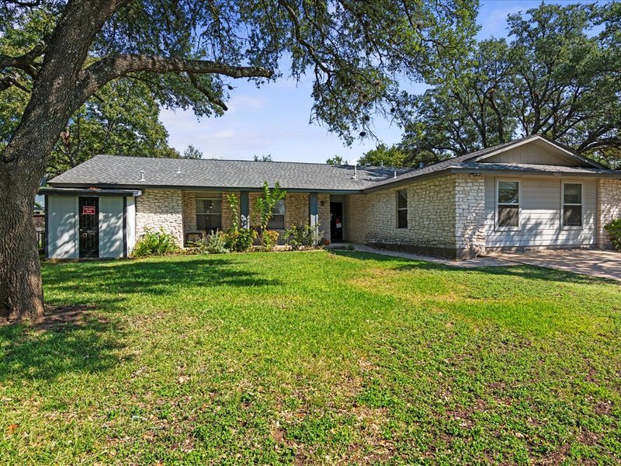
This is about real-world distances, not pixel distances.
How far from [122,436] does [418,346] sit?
2765 millimetres

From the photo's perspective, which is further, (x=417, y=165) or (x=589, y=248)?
(x=417, y=165)

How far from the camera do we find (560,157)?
491 inches

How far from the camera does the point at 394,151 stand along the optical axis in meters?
35.6

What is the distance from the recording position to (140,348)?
12.3ft

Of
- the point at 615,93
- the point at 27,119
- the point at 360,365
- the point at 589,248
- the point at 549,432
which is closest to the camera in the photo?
the point at 549,432

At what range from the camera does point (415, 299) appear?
18.6 feet

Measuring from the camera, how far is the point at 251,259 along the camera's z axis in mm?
11083

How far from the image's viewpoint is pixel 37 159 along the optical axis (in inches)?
176

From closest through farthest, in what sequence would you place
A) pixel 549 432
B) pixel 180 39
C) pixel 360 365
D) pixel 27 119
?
pixel 549 432
pixel 360 365
pixel 27 119
pixel 180 39

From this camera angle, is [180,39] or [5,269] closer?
[5,269]

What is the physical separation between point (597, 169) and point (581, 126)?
485 inches

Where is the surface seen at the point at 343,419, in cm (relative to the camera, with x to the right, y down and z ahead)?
(24, 134, 256)

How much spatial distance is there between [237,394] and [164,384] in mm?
664

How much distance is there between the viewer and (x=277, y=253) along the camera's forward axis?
1246 cm

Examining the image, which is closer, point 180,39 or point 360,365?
point 360,365

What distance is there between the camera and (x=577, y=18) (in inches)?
769

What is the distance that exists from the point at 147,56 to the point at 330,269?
5.76 meters

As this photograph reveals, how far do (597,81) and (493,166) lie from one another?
12.3 m

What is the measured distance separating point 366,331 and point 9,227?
453 centimetres

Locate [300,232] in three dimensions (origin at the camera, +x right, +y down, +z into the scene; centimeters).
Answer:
(-44, -1, 1507)

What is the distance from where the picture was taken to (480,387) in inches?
117

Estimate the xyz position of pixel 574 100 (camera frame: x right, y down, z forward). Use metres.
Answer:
(15.01, -7.51, 20.17)
